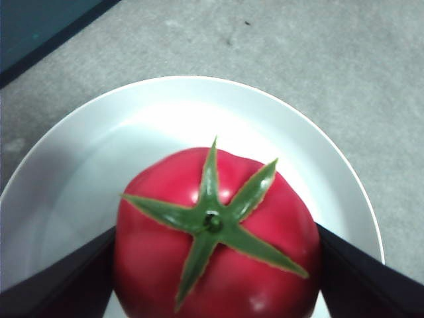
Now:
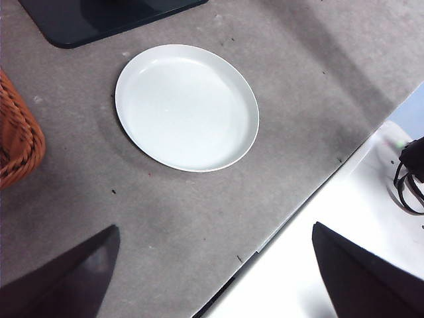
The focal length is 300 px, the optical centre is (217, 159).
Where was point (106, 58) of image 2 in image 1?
out of view
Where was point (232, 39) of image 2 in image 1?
[247, 23]
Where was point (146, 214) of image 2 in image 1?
out of view
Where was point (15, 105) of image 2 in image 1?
out of view
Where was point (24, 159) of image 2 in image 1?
out of view
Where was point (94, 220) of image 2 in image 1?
out of view
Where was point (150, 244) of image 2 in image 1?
out of view
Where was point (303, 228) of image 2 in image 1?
out of view
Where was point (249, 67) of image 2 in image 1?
[299, 76]
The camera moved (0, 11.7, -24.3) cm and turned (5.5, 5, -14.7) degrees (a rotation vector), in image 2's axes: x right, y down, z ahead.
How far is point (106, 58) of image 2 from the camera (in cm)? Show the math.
Match in image 1: out of view, so can't triangulate
Depth ≈ 38.6 cm
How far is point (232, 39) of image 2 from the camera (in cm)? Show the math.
Match in image 1: (247, 23)
Lens distortion: small
Without the rotation = (247, 23) rotated by (-5.5, -5, 14.7) degrees = (249, 65)
Disparity in y = 65 − 39 = 26 px
Pixels from centre = 65 − 159 = -94 px
Depth = (focal length × move down − pixels from centre × move ahead) / disparity = (300 × 11.7 − (-94) × (-24.3)) / 26 = (3510 − 2284.2) / 26 = 1225.8 / 26 = 47.1 cm
